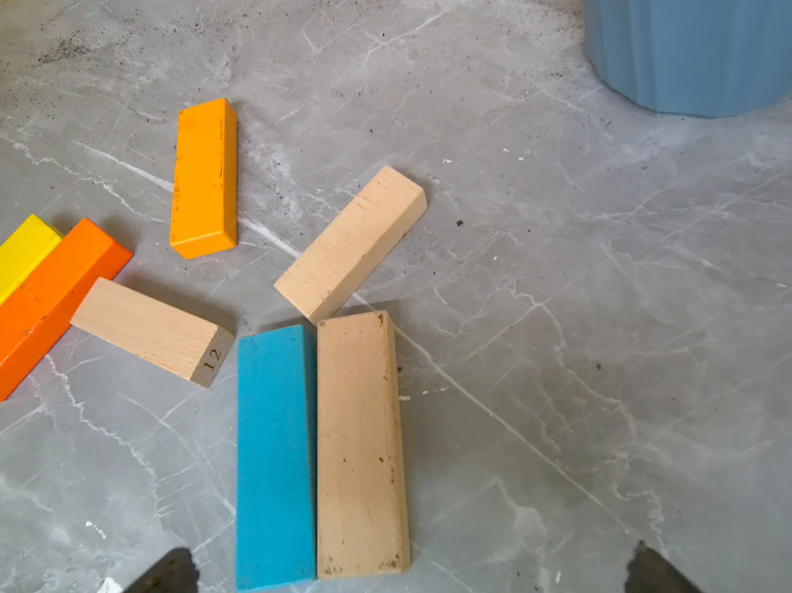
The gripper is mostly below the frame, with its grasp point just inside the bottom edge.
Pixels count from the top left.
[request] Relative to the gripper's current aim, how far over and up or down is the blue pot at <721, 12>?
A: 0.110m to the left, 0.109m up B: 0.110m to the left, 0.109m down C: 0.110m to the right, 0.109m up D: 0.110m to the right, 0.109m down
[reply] C
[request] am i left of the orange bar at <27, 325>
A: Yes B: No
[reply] B
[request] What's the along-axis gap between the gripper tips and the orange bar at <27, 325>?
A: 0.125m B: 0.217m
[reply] A
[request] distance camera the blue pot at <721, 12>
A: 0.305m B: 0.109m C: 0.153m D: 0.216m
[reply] C
